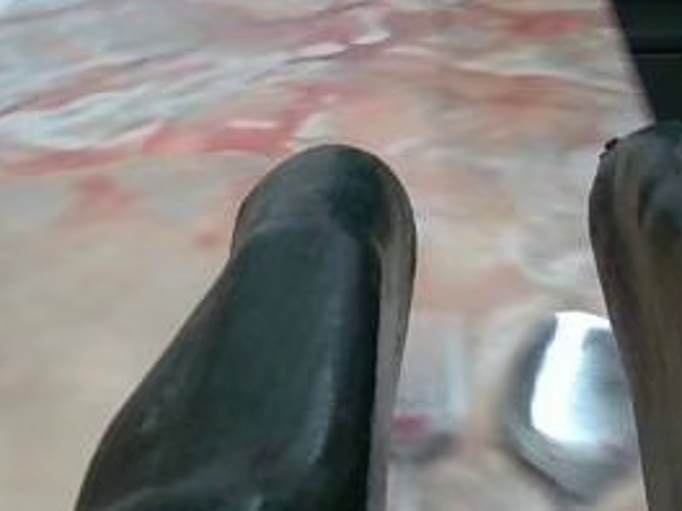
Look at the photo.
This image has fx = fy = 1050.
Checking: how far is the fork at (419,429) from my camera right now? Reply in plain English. By my estimate, the fork at (419,429) is 27.8 cm from the camera.
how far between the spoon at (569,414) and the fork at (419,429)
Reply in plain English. The 3D distance between the spoon at (569,414) and the fork at (419,429) comes to 4.1 cm.
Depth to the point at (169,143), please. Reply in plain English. Measured from the camera, the point at (169,143) is 48.0 cm away.
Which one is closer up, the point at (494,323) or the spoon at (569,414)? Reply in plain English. Looking at the point at (494,323) and the spoon at (569,414), what sits nearer the lens is the spoon at (569,414).
